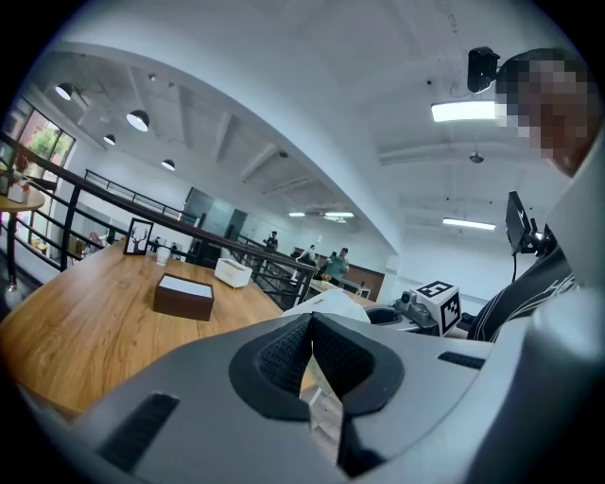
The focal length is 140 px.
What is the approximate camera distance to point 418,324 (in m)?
0.165

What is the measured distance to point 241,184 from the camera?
5534 millimetres

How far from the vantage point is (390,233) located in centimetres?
340.4

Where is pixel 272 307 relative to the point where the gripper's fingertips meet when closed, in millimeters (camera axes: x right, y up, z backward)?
(-219, -341, -699)

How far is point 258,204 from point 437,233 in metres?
6.870

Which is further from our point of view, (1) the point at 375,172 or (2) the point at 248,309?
(1) the point at 375,172

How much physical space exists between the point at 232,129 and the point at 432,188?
5.412 m

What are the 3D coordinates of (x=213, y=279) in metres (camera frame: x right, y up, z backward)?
(-0.615, -0.239, -0.818)

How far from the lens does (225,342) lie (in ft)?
0.200

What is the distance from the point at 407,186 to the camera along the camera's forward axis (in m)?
2.978

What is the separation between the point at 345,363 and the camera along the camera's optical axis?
0.068 meters

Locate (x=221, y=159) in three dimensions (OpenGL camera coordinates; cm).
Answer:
(-342.1, 332.7, -472.0)

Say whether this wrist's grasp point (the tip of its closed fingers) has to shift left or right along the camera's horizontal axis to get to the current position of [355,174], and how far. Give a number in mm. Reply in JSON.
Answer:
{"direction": "right", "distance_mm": 809}

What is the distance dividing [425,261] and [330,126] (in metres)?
4.326

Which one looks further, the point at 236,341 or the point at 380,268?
the point at 380,268

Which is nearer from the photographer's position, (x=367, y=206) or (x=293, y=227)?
(x=367, y=206)

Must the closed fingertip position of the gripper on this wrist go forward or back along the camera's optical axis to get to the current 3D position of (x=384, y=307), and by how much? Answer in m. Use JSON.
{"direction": "forward", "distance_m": 0.125}

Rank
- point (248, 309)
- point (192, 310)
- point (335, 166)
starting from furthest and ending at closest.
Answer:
1. point (335, 166)
2. point (248, 309)
3. point (192, 310)

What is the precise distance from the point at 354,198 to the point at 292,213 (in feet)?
13.667

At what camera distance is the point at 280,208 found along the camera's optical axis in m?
6.205

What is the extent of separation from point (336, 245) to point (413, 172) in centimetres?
364.7

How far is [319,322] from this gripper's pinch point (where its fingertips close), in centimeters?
1.6

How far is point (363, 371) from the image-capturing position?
5.5 cm

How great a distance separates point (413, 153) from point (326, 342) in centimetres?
332.7

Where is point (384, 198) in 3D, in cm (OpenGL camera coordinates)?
(177.8, 104.1, -302.0)

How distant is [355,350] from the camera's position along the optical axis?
0.064 metres

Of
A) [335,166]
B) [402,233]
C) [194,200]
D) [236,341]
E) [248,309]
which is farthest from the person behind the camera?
[194,200]
